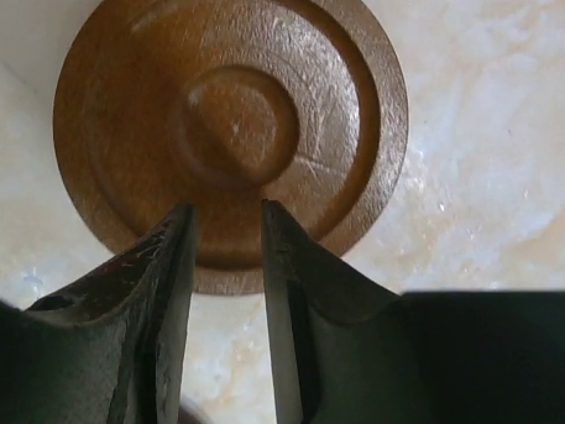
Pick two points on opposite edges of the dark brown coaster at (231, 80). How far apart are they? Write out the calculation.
True size ≈ 11.0 cm
Edges: (74, 42), (390, 192)
Apparent size = √((390 - 74)² + (192 - 42)²) = 350 px
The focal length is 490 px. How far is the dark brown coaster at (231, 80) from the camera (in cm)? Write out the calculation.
Distance = focal length · true size / apparent size = 490 · 11.0 / 350 = 15.4 cm
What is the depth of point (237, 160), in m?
0.157
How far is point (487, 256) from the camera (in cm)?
17.8
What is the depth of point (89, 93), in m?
0.147
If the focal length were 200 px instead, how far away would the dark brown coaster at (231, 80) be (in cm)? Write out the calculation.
Distance = focal length · true size / apparent size = 200 · 11.0 / 350 = 6.3 cm
